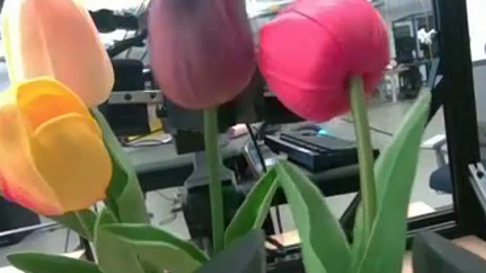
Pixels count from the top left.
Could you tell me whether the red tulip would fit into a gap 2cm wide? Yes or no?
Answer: no
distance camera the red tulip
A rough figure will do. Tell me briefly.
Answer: Around 12cm.
